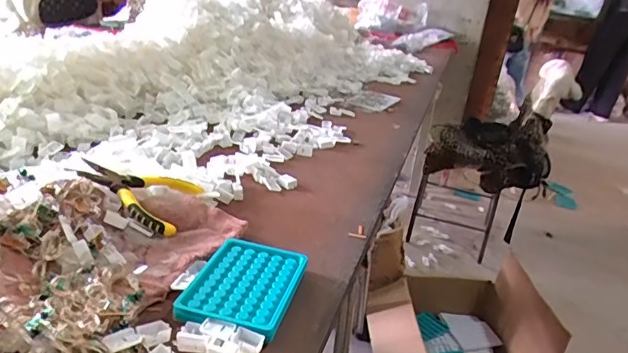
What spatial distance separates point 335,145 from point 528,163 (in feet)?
3.575

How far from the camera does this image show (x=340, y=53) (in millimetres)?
1405

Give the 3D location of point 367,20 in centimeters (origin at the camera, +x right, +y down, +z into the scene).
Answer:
(21.9, -63.4, 202.0)

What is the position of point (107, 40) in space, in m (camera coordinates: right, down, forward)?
(-0.399, -0.264, 0.963)

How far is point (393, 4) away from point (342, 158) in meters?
1.254

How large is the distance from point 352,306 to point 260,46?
2.121 ft

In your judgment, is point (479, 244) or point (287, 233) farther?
point (479, 244)

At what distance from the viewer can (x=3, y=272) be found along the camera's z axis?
0.445 metres

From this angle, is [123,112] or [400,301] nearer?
[123,112]

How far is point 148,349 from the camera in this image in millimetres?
424

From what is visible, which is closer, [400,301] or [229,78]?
[229,78]

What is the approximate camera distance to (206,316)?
449mm

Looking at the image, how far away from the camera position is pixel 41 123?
78.5 centimetres

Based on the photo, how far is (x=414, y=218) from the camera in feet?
6.688

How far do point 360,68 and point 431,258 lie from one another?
0.873 m

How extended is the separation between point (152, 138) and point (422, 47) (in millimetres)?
1346

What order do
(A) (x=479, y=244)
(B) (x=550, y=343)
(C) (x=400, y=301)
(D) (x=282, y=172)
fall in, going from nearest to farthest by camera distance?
(D) (x=282, y=172) → (B) (x=550, y=343) → (C) (x=400, y=301) → (A) (x=479, y=244)

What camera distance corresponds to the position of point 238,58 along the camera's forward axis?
1.126m

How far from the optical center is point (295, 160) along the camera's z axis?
838 mm

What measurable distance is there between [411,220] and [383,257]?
23.77 inches

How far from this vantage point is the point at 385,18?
77.67 inches

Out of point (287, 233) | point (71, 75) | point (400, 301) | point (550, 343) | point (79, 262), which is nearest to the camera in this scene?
point (79, 262)

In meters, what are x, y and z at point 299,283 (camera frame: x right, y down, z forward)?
(-0.016, 0.113, 0.527)
